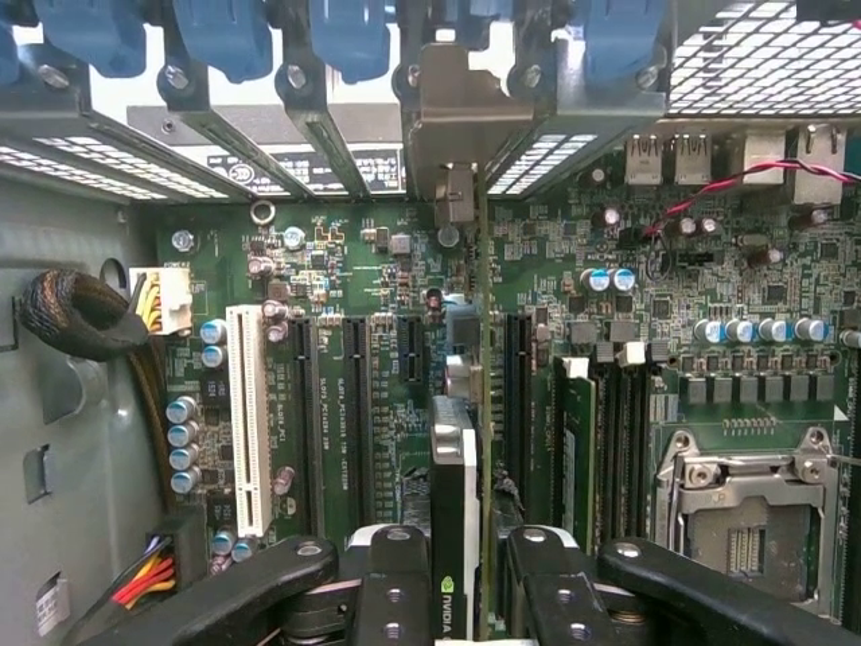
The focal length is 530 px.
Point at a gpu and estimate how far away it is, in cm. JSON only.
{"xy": [454, 471], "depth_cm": 13.0}
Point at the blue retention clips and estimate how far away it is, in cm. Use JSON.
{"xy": [222, 41], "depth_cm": 7.9}
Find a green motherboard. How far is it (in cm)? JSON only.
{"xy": [754, 269], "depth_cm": 20.6}
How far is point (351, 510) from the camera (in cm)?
20.9
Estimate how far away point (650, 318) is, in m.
0.207
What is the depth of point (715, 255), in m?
0.204
